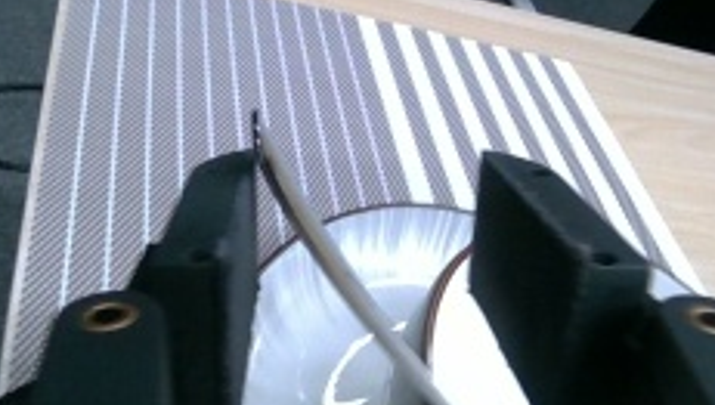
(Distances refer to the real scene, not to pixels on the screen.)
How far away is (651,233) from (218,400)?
322 millimetres

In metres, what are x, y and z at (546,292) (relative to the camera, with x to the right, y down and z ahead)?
(0.022, 0.011, 0.082)

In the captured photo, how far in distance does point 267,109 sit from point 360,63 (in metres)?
0.073

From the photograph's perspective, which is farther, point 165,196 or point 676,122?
point 676,122

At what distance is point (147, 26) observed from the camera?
12.00 inches

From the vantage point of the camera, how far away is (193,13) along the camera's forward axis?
32.4cm

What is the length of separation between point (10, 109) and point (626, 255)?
1167 mm

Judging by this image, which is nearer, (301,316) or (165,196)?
(301,316)

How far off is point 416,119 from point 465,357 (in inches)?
7.43

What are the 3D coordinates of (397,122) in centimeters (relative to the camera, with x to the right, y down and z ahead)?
(1.9, -4.0, 33.1)

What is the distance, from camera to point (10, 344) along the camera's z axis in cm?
19.3

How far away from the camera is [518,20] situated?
17.83 inches

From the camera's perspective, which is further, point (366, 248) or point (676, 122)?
point (676, 122)

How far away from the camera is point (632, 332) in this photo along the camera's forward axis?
0.076m

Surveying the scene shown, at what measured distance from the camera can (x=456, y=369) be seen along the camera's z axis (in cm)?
16.2

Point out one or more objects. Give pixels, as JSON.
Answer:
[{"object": "spoon handle", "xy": [335, 267]}]

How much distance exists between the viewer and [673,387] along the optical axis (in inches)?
2.50

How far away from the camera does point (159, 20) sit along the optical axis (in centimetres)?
31.2
